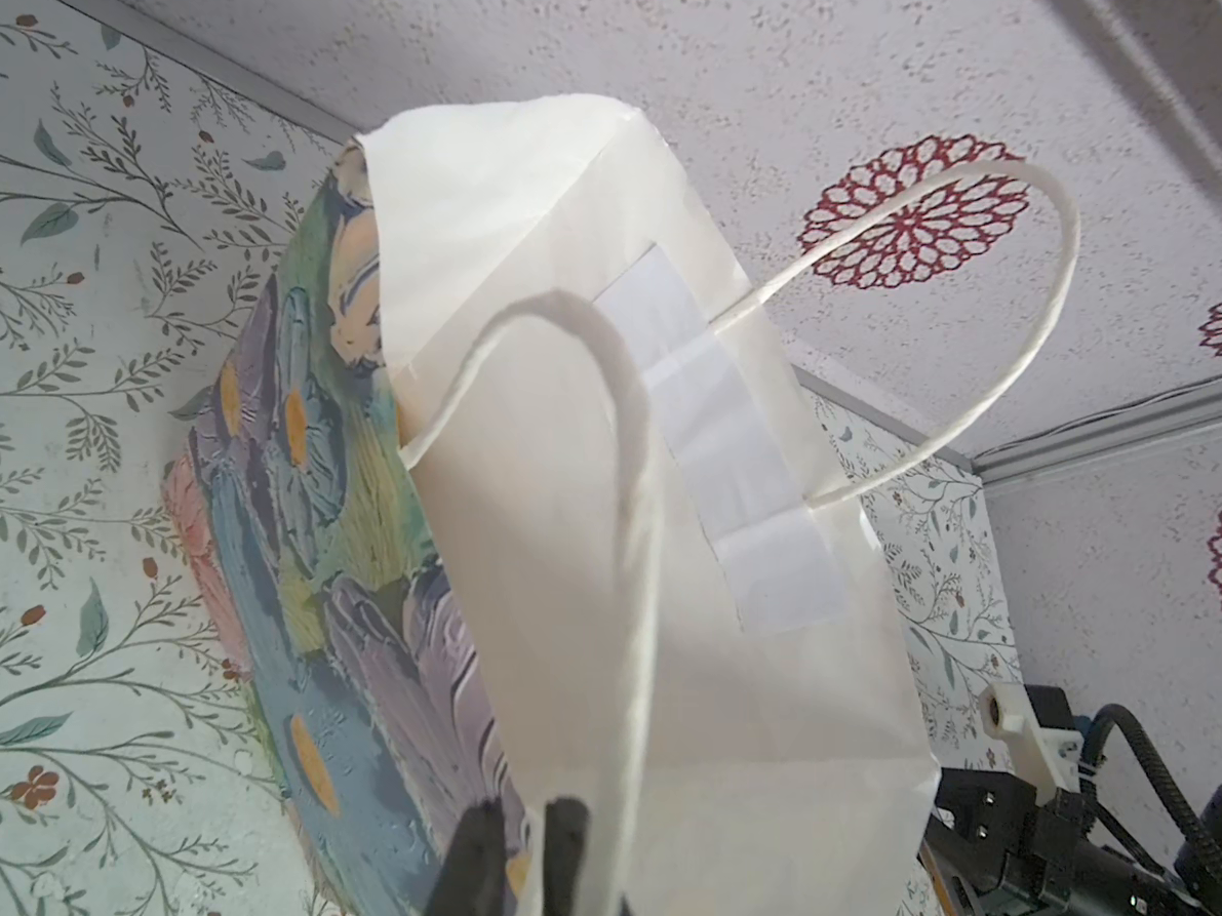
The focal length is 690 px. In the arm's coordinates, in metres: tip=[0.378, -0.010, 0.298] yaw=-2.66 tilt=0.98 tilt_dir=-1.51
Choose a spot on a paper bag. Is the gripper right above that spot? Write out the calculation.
Paper bag: pixel (373, 573)
Going straight down, the gripper lands at: (523, 842)
Gap right in the picture ≈ -0.004 m
Gap up in the picture ≈ 0.047 m
Picture right, in the arm's axes = (cos(yaw), sin(yaw)) = (cos(-2.66), sin(-2.66)) = (-0.886, -0.463)
Picture up, in the arm's axes = (-sin(yaw), cos(yaw)) = (0.463, -0.886)
Move = gap right · picture right + gap up · picture up = -0.004 · (-0.886, -0.463) + 0.047 · (0.463, -0.886) = (0.025, -0.040) m
Goal = tip + move = (0.378, -0.010) + (0.025, -0.040) = (0.403, -0.050) m
Distance to move = √(0.025² + (-0.040)²) = 0.047 m
Lined up (within 0.02 m)? 0.047 ≥ 0.02, so no
